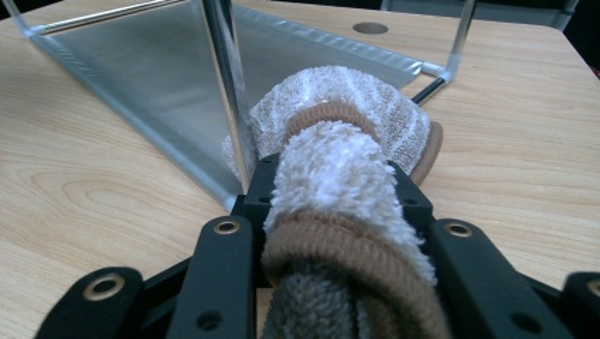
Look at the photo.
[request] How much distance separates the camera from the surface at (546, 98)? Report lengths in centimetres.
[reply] about 29.2 cm
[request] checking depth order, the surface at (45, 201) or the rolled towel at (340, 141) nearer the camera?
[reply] the rolled towel at (340, 141)
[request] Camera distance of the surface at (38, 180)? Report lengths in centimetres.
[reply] about 21.8 cm
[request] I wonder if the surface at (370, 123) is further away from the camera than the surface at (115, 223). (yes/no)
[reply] no
